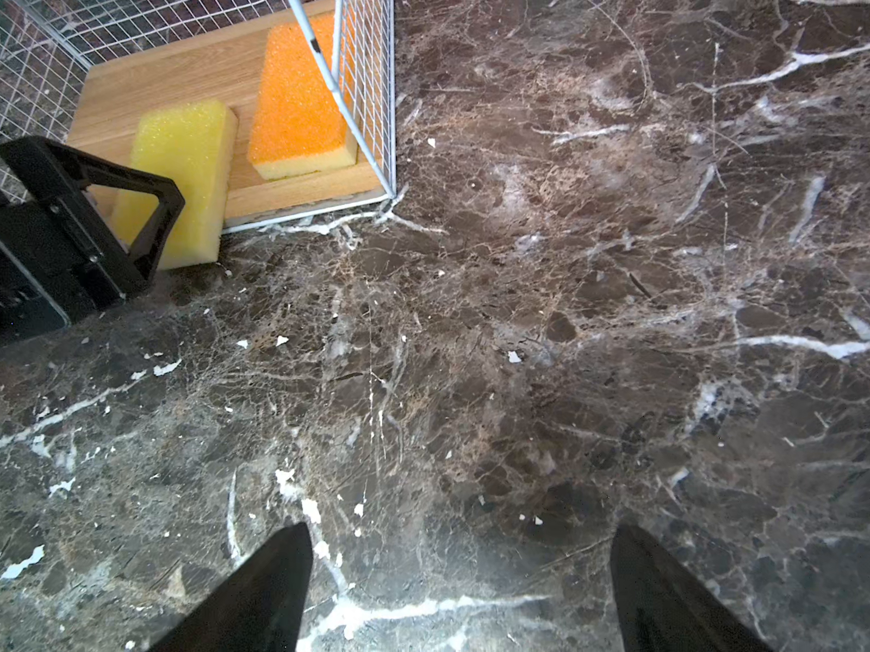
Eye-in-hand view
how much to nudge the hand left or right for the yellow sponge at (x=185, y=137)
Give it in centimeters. From here, 19.0 cm to the left.
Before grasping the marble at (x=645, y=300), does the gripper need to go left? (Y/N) N
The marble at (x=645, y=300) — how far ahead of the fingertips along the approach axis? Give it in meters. 0.127 m or so.
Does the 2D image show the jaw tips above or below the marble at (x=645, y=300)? The jaw tips appear below the marble at (x=645, y=300) in the 2D image.
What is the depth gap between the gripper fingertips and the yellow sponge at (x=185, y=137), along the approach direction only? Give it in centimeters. About 23.3 cm, forward only.
